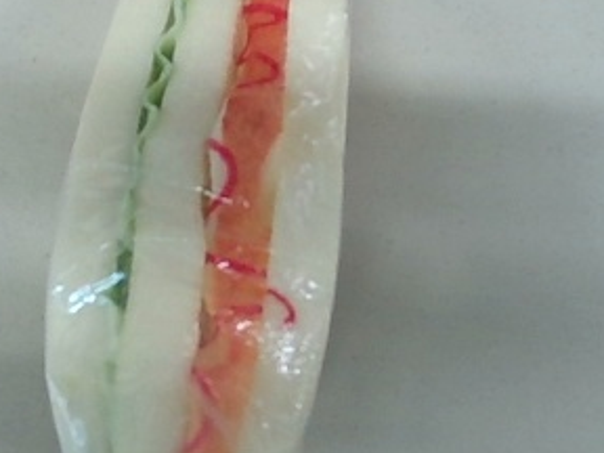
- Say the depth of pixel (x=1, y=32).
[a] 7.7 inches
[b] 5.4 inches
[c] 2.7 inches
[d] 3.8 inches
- [a]
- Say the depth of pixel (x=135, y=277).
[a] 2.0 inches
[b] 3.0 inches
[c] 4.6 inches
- [c]
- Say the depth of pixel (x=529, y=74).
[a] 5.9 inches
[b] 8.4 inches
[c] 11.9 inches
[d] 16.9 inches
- [b]
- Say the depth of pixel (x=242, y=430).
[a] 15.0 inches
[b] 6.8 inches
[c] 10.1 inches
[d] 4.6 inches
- [d]
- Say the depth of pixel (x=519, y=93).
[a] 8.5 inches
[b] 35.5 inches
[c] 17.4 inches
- [a]
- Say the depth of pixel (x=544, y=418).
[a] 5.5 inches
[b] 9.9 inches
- [b]
